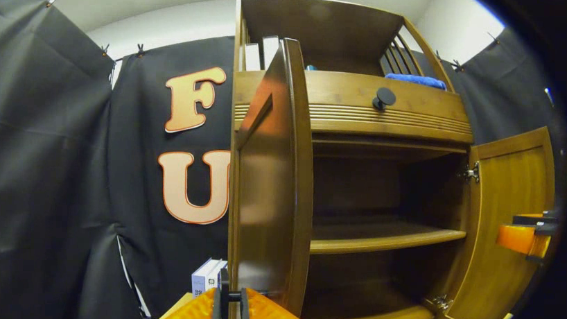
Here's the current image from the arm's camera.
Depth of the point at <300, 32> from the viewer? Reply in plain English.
The estimated depth of the point at <300, 32> from the camera is 70.5 centimeters.
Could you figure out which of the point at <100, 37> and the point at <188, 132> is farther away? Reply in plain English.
In this photo, of the point at <100, 37> and the point at <188, 132>, the more distant one is the point at <100, 37>.
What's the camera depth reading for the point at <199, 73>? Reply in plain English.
The photo places the point at <199, 73> at a depth of 80.8 centimeters.
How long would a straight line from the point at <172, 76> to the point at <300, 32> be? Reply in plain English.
Going straight from the point at <172, 76> to the point at <300, 32> covers 56.8 centimeters.
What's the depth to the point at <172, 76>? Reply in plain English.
The estimated depth of the point at <172, 76> from the camera is 81.3 centimeters.
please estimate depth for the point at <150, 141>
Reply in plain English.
The point at <150, 141> is at a depth of 76.8 centimeters.
